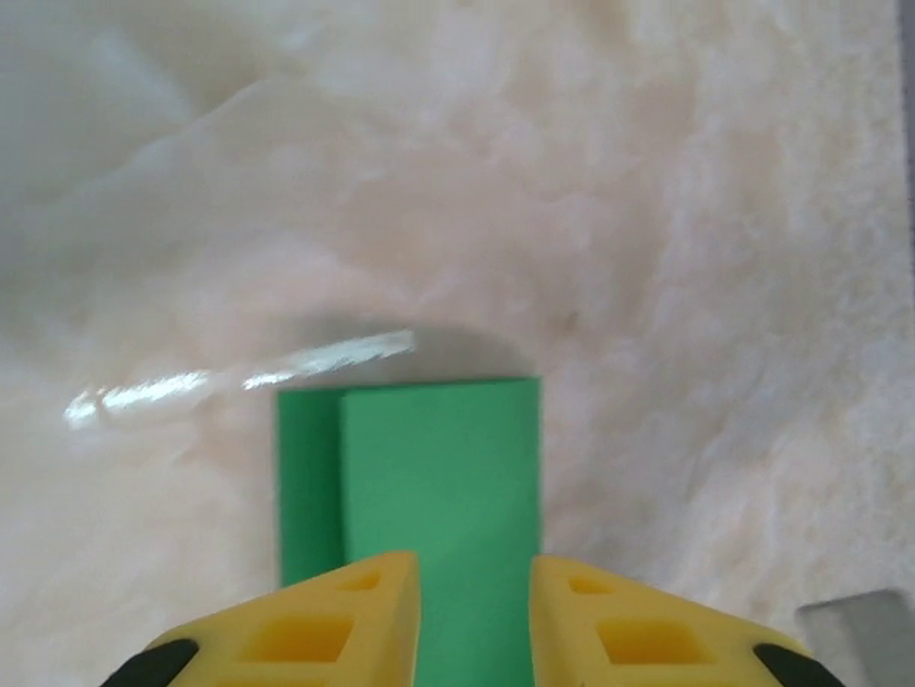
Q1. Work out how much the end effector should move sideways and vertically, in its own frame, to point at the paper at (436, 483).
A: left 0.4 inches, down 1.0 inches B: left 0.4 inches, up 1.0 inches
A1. A

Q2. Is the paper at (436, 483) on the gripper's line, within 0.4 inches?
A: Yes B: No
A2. B

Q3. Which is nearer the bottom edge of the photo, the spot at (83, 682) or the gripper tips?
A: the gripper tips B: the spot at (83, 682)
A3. B

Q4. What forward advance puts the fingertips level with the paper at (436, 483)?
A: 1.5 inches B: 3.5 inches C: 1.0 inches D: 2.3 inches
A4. D

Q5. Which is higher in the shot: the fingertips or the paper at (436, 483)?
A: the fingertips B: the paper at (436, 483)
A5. B

